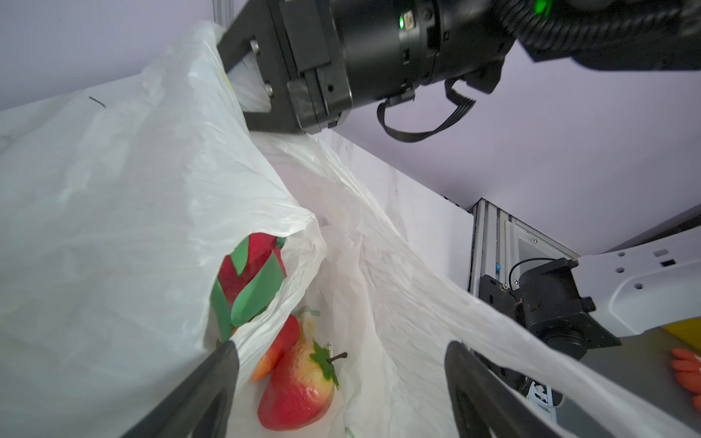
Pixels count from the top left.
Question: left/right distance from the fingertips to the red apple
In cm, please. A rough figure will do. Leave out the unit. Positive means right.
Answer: -4

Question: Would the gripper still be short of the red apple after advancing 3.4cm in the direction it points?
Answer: Yes

